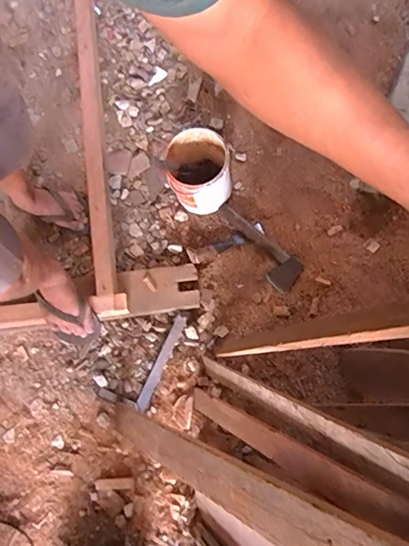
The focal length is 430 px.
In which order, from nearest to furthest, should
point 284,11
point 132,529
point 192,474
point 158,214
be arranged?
point 284,11
point 192,474
point 132,529
point 158,214

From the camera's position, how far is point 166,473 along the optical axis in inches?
46.25

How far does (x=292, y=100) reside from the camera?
1.260 ft

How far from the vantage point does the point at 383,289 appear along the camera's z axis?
1.210 metres

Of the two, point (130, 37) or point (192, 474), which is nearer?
point (192, 474)

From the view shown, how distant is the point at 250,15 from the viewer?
35.7 centimetres

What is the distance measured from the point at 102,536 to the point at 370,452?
85.9 cm

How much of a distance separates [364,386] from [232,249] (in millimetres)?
528

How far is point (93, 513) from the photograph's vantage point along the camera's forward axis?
1147mm

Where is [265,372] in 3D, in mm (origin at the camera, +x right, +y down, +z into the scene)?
(174, 284, 1240)

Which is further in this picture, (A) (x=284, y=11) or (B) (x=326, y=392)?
(B) (x=326, y=392)

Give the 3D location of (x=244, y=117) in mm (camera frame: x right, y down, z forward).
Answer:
(126, -494, 1373)

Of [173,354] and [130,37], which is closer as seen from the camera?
[173,354]

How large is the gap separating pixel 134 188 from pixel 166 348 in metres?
0.506

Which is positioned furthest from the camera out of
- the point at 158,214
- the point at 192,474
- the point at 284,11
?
the point at 158,214

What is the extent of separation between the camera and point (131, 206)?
52.92 inches

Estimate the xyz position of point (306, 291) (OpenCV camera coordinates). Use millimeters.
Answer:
(294, 52, 1250)

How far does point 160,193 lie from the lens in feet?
4.447

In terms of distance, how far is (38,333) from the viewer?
124.6 centimetres

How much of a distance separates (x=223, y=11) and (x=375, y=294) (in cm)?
101.8

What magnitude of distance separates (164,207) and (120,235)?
16.0 cm

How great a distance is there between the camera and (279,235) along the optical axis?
1295mm

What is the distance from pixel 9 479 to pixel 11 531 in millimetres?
125
